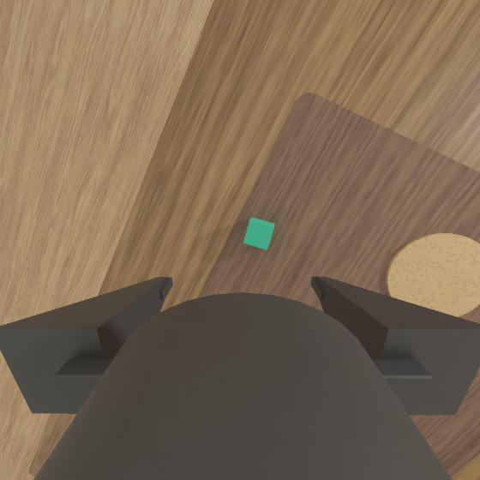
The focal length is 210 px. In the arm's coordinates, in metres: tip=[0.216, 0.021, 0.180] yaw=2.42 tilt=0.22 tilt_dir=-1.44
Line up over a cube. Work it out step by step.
Cube: at (259, 233)
Going straight down, the gripper lands at: (258, 241)
Error right in the picture ~ 0.000 m
Error up in the picture ~ 0.008 m
Picture right, in the arm's axes = (cos(yaw), sin(yaw)) = (cos(2.42), sin(2.42)) = (-0.751, 0.661)
Picture up, in the arm's axes = (-sin(yaw), cos(yaw)) = (-0.661, -0.751)
Move = error right * picture right + error up * picture up = 0.000 * (-0.751, 0.661) + 0.008 * (-0.661, -0.751) = (-0.005, -0.006) m
New position = tip + move = (0.216, 0.021) + (-0.005, -0.006) = (0.211, 0.015) m
Length of the move = sqrt((-0.005)**2 + (-0.006)**2) = 0.008 m
Already lined up (within 0.02 m)? 0.008 < 0.02, so yes
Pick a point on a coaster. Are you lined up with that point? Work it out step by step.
Coaster: at (437, 273)
Going straight down, the gripper lands at: (258, 241)
Error right in the picture ~ 0.191 m
Error up in the picture ~ -0.036 m
Picture right, in the arm's axes = (cos(yaw), sin(yaw)) = (cos(2.42), sin(2.42)) = (-0.751, 0.661)
Picture up, in the arm's axes = (-sin(yaw), cos(yaw)) = (-0.661, -0.751)
Move = error right * picture right + error up * picture up = 0.191 * (-0.751, 0.661) + (-0.036) * (-0.661, -0.751) = (-0.120, 0.153) m
New position = tip + move = (0.216, 0.021) + (-0.120, 0.153) = (0.096, 0.174) m
Length of the move = sqrt((-0.120)**2 + 0.153**2) = 0.194 m
Lined up (within 0.02 m)? 0.194 >= 0.02, so no
